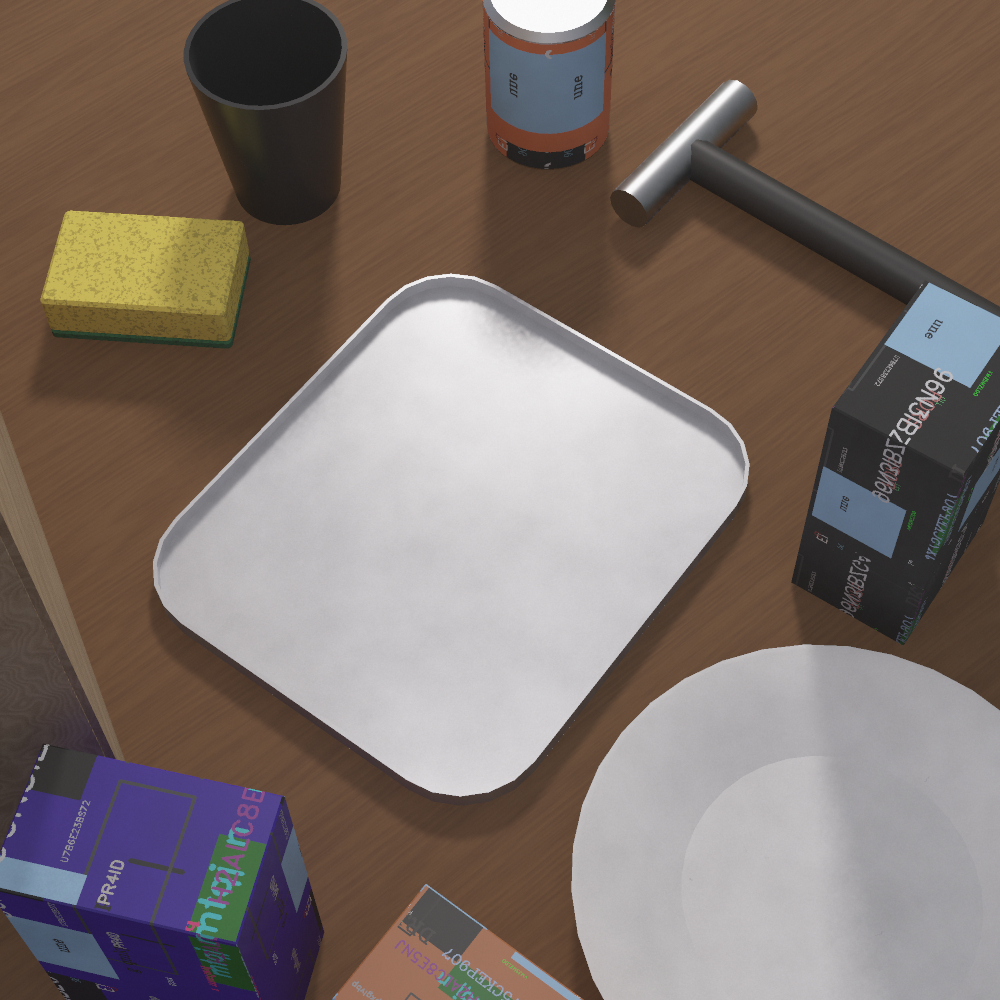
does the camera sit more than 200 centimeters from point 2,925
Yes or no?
no

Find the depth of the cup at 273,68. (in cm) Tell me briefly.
The depth is 107.7 centimeters.

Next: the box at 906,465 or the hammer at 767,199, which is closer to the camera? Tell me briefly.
The box is in front.

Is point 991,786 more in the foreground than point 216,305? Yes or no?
yes

